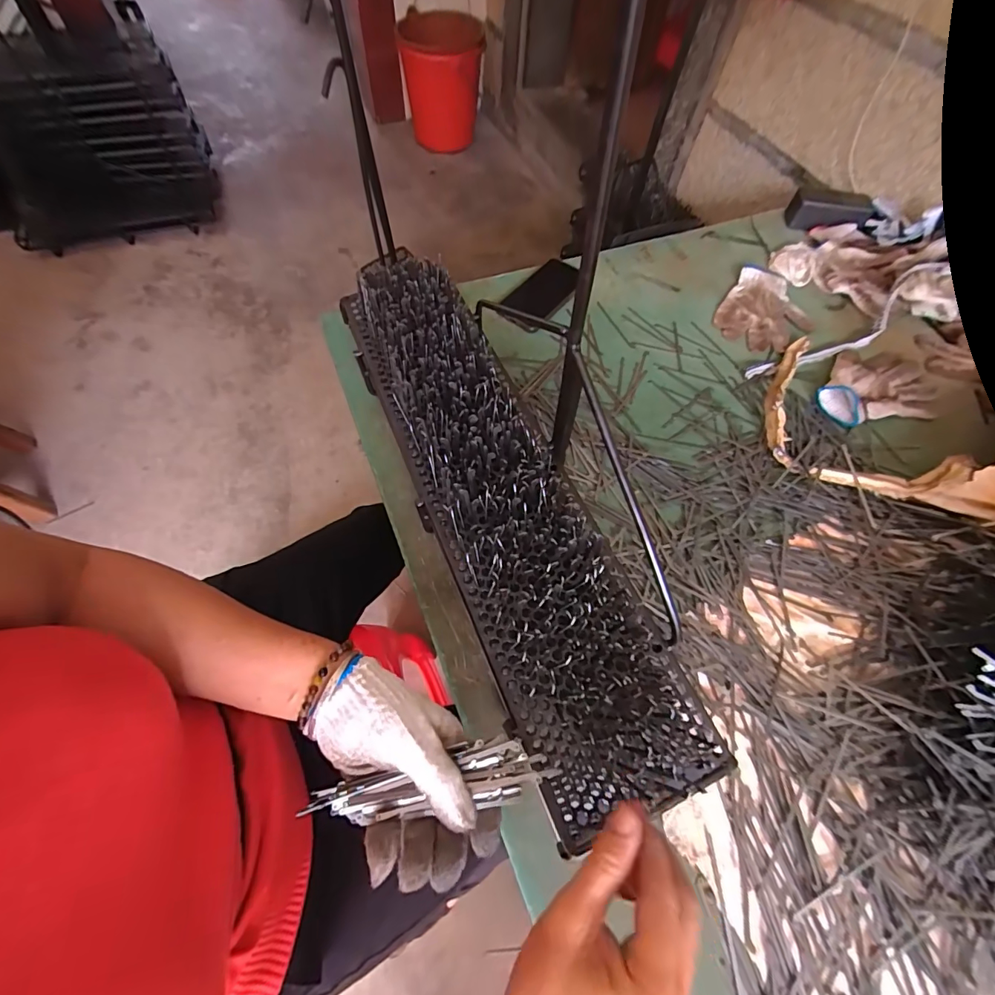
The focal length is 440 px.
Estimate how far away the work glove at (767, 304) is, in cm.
70.5
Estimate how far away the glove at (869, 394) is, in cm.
63.1
